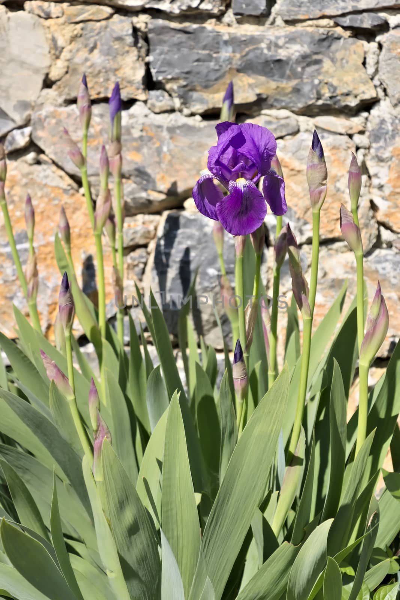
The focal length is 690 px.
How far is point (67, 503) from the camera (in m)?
0.832
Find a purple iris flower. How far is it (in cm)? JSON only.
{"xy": [240, 178], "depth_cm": 72.7}
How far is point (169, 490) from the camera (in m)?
0.719
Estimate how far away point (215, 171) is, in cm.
72.5
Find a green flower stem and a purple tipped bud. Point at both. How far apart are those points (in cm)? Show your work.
Green flower stem: at (306, 338), depth: about 74.3 cm
Purple tipped bud: at (375, 329), depth: about 73.4 cm
Difference in the image plane: about 7.2 cm
Depth difference = 74.3 - 73.4 = 0.9 cm
Total distance = sqrt(difference in the image plane^2 + depth difference^2) = sqrt(7.2^2 + 0.9^2) = 7.3 cm
